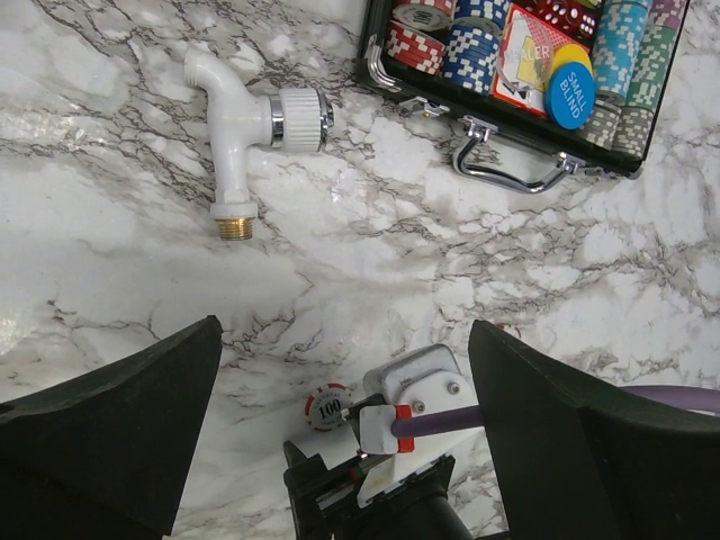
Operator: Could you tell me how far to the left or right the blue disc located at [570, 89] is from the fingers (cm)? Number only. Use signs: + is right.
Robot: +16.9
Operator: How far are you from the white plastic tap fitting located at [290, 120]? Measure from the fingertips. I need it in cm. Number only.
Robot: 15.4
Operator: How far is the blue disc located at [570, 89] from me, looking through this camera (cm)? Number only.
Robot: 34.2
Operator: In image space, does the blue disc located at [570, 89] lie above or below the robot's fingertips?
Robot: above
